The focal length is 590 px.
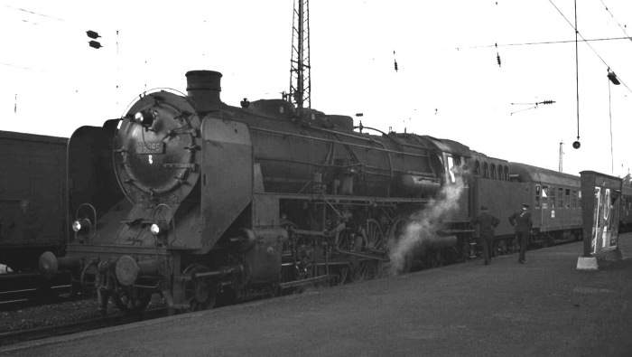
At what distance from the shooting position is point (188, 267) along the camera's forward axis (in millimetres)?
8719

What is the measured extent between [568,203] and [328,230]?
2008 centimetres

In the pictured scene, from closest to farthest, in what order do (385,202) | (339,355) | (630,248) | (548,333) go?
1. (339,355)
2. (548,333)
3. (385,202)
4. (630,248)

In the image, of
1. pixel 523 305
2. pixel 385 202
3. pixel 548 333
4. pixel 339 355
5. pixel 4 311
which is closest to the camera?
pixel 339 355

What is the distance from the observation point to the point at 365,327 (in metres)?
6.92

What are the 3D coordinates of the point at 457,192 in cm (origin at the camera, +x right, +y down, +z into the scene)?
(394, 38, 1644)

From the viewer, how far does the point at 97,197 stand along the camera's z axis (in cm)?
1033

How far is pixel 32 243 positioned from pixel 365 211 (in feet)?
22.9

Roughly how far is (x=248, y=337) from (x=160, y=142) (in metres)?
4.12

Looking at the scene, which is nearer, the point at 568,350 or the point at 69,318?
the point at 568,350

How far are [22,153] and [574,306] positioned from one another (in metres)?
10.9

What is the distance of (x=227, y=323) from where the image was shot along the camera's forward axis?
7336 millimetres

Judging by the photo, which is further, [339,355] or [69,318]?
[69,318]

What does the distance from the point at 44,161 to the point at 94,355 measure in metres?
8.10

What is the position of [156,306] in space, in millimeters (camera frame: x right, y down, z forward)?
(-2905, 2337, 10758)

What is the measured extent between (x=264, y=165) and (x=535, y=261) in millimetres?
8970

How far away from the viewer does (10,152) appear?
12.2 meters

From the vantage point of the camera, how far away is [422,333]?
660 centimetres

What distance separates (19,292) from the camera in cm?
1150

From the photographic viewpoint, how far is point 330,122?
12516mm

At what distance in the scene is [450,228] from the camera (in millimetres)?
16344

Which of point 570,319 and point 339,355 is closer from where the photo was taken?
point 339,355

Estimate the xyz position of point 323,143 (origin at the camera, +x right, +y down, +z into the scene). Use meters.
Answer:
(0.16, -0.72, 11.98)
